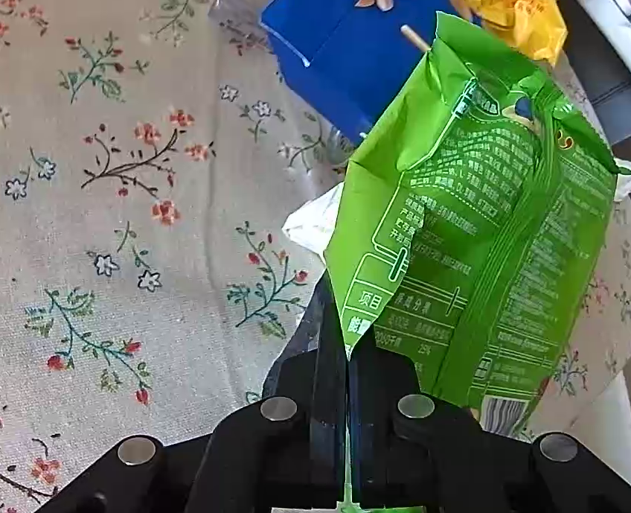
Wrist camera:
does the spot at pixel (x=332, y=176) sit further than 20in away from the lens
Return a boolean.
false
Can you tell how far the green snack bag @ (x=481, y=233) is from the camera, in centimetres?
12.1cm
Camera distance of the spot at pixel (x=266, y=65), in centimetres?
23.7cm
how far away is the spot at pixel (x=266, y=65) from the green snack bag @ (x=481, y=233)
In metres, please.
0.169m
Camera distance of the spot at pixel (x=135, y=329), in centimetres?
16.8cm
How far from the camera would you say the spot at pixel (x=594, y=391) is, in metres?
0.305m
